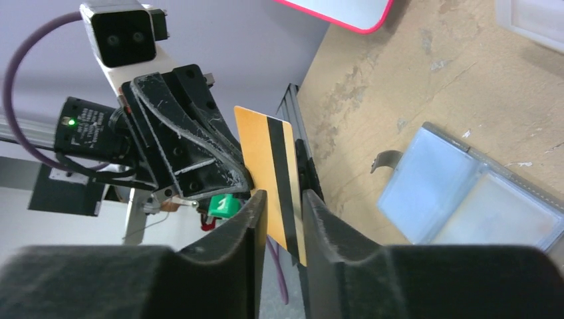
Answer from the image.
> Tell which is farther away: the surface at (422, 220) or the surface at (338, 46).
The surface at (338, 46).
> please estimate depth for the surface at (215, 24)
23.0 inches.
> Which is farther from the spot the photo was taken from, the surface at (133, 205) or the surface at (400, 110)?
The surface at (133, 205).
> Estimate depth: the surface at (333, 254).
2.6 inches.
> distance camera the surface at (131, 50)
9.0 inches.
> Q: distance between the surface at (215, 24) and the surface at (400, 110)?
17.1 inches.
